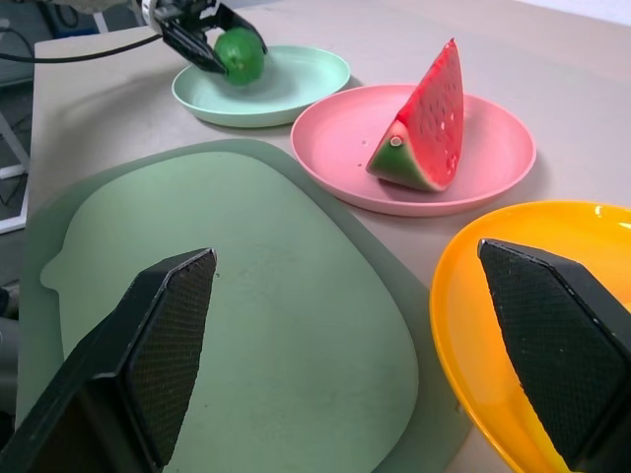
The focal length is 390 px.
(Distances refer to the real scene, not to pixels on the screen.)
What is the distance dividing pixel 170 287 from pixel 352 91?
346 millimetres

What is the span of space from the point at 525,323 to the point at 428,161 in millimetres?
185

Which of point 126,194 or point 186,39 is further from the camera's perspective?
point 186,39

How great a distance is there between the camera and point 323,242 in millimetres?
257

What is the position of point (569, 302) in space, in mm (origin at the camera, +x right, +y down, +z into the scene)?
(45, 12, 67)

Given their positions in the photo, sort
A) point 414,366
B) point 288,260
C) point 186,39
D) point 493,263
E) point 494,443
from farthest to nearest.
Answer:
point 186,39
point 288,260
point 414,366
point 494,443
point 493,263

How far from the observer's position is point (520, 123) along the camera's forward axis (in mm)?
312

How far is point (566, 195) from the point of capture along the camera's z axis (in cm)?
27.8

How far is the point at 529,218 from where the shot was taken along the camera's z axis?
244mm

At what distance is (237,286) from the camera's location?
0.236 metres

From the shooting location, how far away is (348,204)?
285 millimetres

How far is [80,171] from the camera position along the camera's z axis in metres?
0.342

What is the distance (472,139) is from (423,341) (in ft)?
0.668

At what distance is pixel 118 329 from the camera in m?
0.063

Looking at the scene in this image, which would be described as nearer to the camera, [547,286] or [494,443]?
[547,286]

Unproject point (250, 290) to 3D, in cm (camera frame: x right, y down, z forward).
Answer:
(-3.6, 3.3, 23.3)

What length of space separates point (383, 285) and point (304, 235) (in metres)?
0.066

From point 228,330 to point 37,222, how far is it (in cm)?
18.8

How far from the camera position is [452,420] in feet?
0.562

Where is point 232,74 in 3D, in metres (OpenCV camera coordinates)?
(-0.082, -0.168, 0.403)

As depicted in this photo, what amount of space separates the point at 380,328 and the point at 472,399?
58 mm

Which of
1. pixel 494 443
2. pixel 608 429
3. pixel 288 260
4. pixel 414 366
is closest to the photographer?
pixel 608 429

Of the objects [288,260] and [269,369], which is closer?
[269,369]
